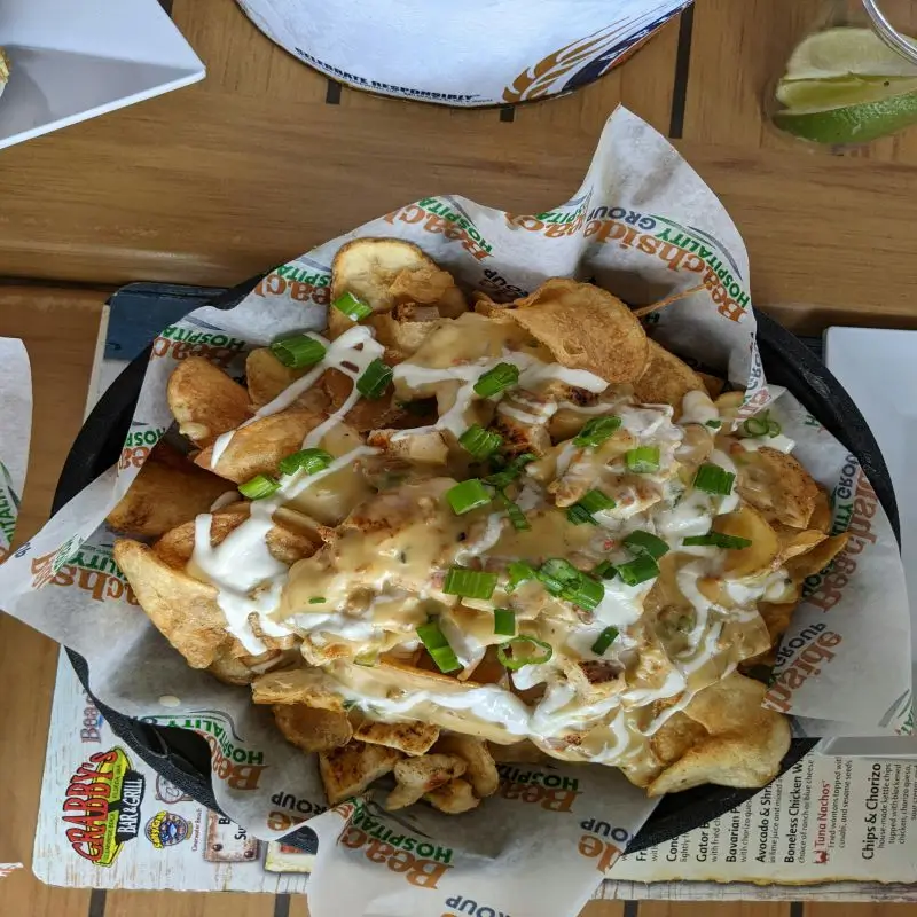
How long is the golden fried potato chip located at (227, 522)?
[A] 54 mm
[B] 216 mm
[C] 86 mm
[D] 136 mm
[A]
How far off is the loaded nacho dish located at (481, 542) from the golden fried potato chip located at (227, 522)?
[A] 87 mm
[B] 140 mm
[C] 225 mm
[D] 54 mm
[A]
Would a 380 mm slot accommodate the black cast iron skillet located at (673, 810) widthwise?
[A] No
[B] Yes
[B]
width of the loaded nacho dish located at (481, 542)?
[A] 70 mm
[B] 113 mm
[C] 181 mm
[C]
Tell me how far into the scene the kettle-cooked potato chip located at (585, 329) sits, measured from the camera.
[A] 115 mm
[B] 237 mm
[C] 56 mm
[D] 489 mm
[D]
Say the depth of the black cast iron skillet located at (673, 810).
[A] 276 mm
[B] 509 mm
[B]
